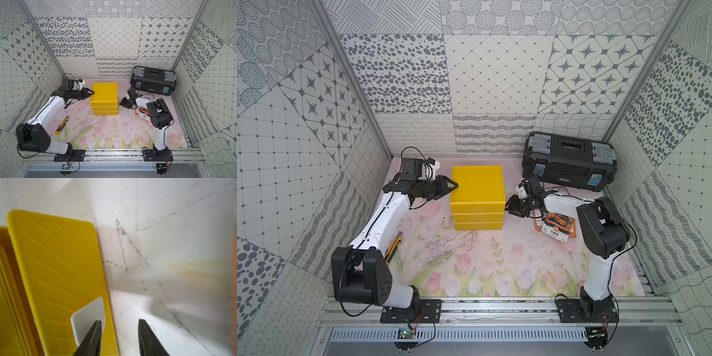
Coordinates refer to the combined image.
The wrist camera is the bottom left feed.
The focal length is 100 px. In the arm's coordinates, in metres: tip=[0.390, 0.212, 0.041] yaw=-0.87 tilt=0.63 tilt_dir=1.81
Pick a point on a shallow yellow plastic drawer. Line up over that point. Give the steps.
Shallow yellow plastic drawer: pixel (56, 260)
Spot straight below the gripper: (131, 311)
Offset right in the picture: about -0.044 m
Offset up in the picture: about 0.057 m
Picture right, in the arm's axes = (cos(yaw), sin(yaw)) = (cos(-0.87), sin(-0.87)) = (0.645, -0.764)
Picture up, in the arm's axes = (-sin(yaw), cos(yaw)) = (0.764, 0.645)
Move = offset right * picture right + offset up * picture up = -0.044 * (0.645, -0.764) + 0.057 * (0.764, 0.645) = (0.015, 0.070) m
Goal = tip + move = (0.390, 0.212) + (0.015, 0.070) = (0.405, 0.282) m
Distance to move = sqrt(0.015^2 + 0.070^2) = 0.072 m
Lined up before moving (within 0.02 m)? 0.072 >= 0.02, so no
